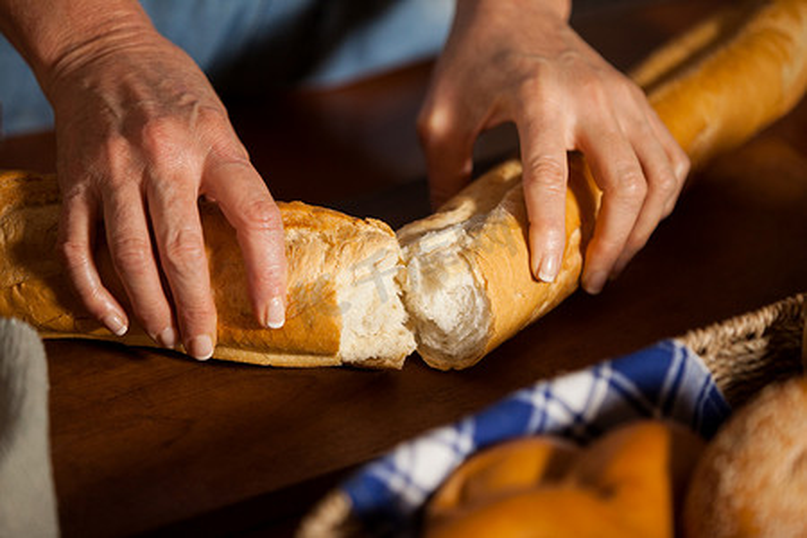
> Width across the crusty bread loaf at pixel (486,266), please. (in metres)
0.085 m.
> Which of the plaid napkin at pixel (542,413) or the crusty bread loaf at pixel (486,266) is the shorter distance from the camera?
The plaid napkin.
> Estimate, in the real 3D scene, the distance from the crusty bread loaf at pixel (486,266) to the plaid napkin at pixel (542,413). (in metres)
0.202 m.
